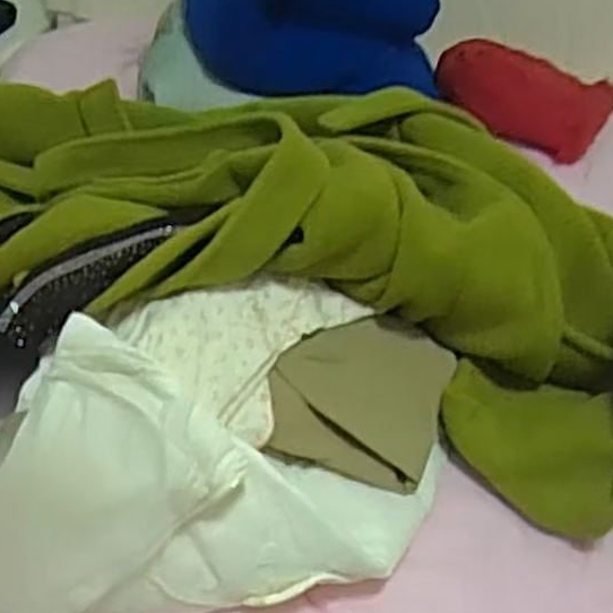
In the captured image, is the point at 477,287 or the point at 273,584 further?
the point at 477,287

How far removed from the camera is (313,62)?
125.5 cm

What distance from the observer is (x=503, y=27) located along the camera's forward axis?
5.670ft

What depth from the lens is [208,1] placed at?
1.249m

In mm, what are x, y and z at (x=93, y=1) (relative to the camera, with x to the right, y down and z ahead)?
(-387, -549, 1655)

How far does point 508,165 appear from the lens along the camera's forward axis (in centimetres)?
91.6

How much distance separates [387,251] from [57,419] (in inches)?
12.48

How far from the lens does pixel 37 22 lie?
5.350ft

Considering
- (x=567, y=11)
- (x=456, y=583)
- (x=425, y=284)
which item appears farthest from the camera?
(x=567, y=11)

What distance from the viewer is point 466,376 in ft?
2.707

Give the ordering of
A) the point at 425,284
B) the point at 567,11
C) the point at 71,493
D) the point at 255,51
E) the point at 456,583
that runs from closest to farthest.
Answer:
the point at 71,493
the point at 456,583
the point at 425,284
the point at 255,51
the point at 567,11

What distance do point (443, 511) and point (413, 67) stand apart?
0.786 metres

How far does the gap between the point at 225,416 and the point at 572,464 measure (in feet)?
1.007

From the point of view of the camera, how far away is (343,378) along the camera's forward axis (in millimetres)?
789

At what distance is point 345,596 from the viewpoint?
697 millimetres

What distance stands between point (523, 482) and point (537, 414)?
0.066 metres

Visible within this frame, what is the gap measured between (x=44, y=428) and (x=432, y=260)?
1.183 ft

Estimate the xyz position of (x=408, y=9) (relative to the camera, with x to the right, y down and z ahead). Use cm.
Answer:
(12.8, -38.0, 122.9)

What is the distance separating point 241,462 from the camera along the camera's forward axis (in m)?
0.619

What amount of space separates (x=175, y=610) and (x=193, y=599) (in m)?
0.020

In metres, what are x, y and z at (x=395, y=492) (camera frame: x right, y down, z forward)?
(0.072, 0.153, 0.742)

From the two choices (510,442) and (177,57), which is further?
(177,57)
